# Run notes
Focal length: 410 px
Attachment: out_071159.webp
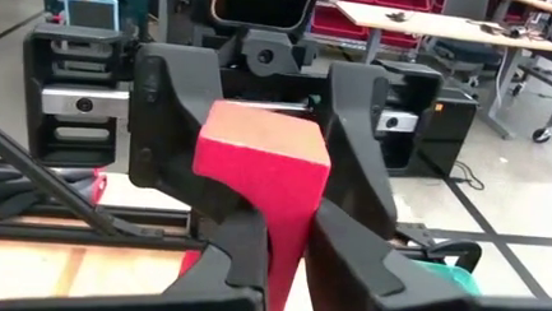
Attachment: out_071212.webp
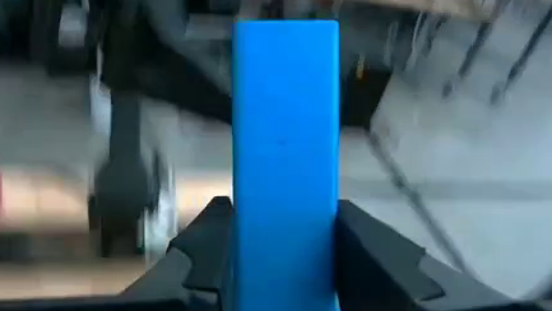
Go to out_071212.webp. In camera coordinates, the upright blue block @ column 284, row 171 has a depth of 3.6 inches.
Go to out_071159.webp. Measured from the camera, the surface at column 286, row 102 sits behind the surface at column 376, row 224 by 2.5 inches.
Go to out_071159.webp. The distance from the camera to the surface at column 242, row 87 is 7.0 inches.
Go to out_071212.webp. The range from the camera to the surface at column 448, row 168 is 106.6 inches.
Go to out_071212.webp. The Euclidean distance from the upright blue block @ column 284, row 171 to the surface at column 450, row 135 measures 128.7 inches.
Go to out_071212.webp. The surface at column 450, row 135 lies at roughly 122.0 inches from the camera.
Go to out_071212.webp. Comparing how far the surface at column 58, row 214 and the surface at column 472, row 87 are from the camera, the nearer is the surface at column 58, row 214.
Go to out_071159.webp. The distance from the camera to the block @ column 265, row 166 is 3.5 inches.
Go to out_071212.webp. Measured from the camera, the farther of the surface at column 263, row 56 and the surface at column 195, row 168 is the surface at column 195, row 168.
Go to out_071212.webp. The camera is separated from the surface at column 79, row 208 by 24.9 inches.
